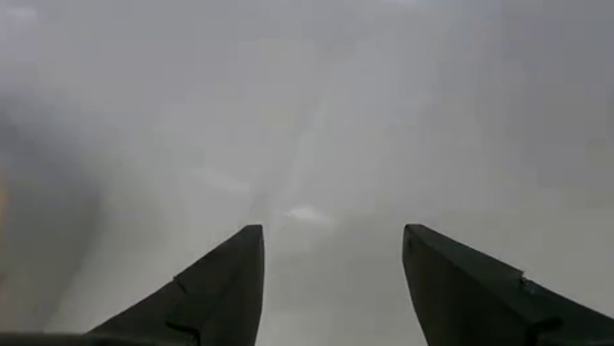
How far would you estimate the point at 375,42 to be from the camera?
241 mm

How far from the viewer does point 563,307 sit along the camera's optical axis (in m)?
0.066

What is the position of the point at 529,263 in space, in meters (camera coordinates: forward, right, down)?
(0.212, 0.110, 0.045)

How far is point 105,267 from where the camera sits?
0.237 metres

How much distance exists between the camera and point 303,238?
0.227m

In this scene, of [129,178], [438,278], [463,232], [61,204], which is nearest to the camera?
[438,278]

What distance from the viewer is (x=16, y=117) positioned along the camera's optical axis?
26.0cm

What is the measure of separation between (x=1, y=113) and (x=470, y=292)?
0.296 metres

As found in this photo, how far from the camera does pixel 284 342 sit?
0.219 m

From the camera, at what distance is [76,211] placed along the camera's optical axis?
211mm

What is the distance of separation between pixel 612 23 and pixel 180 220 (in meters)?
0.255

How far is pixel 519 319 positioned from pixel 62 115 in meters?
0.272

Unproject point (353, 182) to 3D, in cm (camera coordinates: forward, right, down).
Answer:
(22.9, 2.4, 0.5)

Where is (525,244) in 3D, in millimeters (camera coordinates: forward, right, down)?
(214, 109, 35)

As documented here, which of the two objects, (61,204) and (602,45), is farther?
(602,45)

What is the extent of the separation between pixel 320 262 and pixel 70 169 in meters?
0.159

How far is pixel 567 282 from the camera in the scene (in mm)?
209

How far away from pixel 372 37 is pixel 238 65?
0.258 feet

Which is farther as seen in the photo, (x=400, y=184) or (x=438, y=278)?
(x=400, y=184)

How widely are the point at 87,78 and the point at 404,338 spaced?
0.778 ft

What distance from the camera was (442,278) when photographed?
0.274 ft

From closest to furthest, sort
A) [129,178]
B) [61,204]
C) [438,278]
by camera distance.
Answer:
[438,278]
[61,204]
[129,178]

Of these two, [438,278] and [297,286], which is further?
[297,286]
